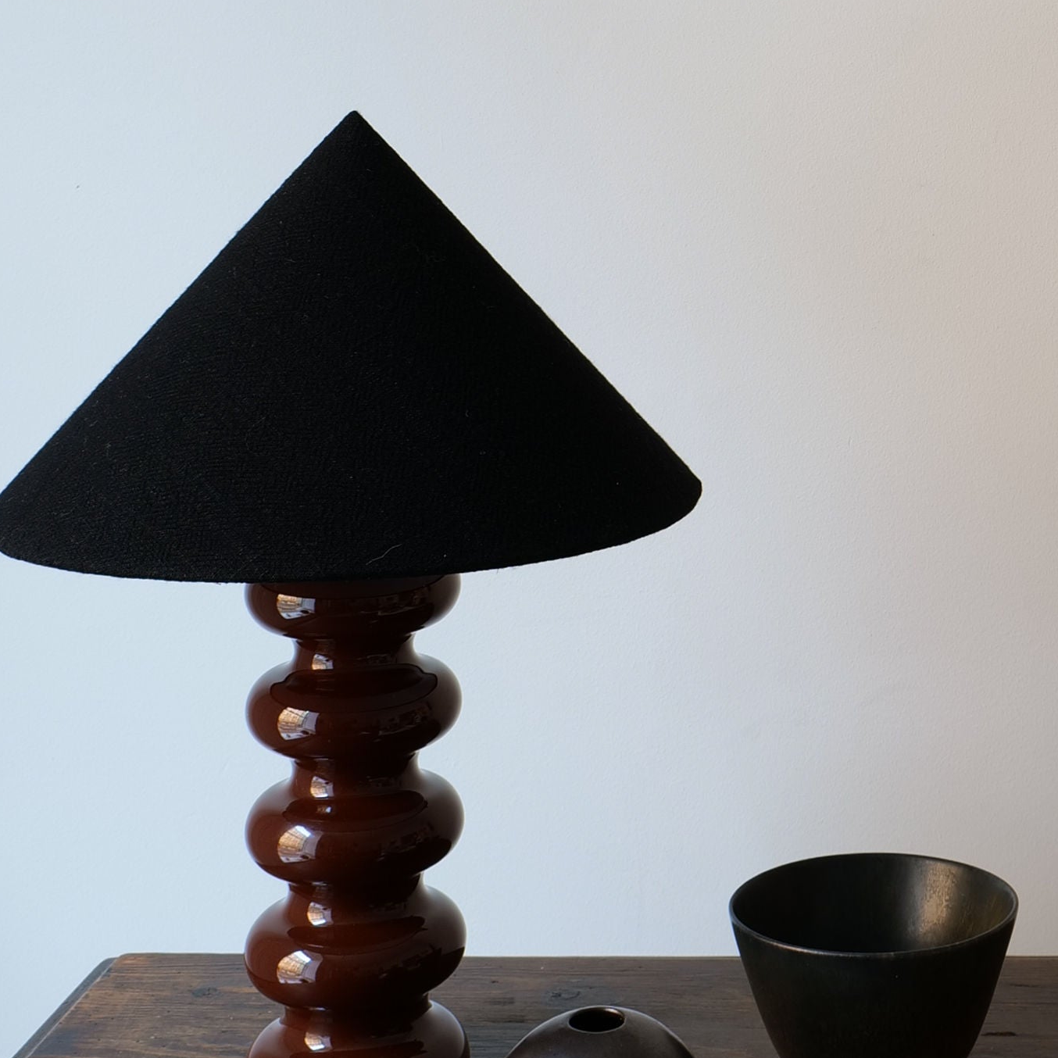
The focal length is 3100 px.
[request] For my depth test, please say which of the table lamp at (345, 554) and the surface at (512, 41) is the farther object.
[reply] surface at (512, 41)
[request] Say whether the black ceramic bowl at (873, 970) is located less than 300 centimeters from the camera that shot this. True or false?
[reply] true
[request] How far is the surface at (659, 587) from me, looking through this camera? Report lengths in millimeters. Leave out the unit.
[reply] 2018
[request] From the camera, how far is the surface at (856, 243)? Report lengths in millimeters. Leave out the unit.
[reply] 2011
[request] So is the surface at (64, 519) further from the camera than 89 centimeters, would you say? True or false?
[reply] true
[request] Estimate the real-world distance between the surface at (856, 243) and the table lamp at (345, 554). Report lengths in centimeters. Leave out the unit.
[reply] 72.6
